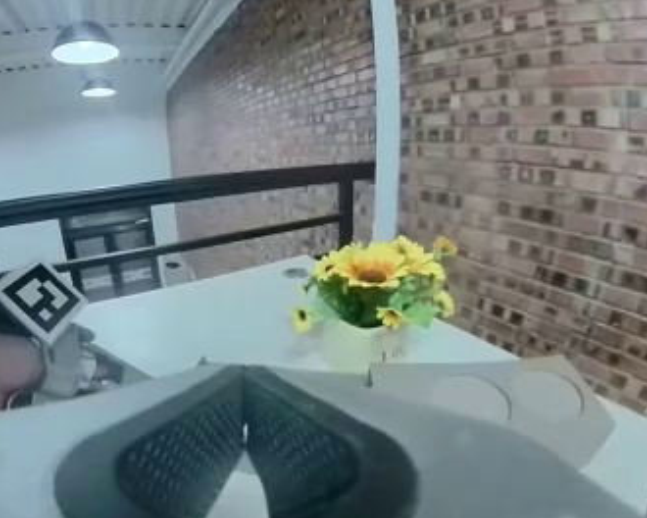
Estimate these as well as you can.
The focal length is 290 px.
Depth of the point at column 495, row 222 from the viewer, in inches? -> 40.5
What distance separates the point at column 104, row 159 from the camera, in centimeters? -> 402.9
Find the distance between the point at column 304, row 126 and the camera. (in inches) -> 67.3
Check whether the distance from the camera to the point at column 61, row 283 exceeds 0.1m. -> yes
